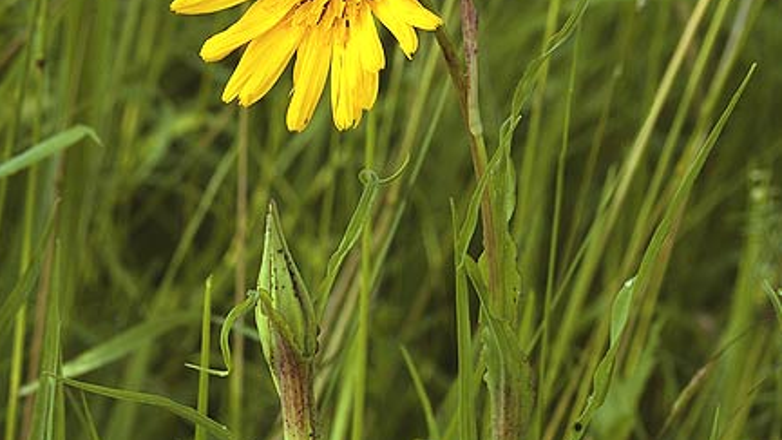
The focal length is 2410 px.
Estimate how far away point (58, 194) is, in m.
0.45
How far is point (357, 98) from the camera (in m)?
0.31
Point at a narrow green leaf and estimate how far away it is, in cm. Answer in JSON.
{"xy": [33, 156], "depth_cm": 40.5}
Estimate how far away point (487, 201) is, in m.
0.32
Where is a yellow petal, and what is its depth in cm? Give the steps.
Pixel: (308, 76)
Endpoints: (295, 131), (321, 26)
Apparent size = sqrt((321 - 295)^2 + (131 - 26)^2) = 108 px
Real size: about 1.5 cm
Depth = focal length * real size / apparent size = 2410 * 1.5 / 108 = 33.5 cm
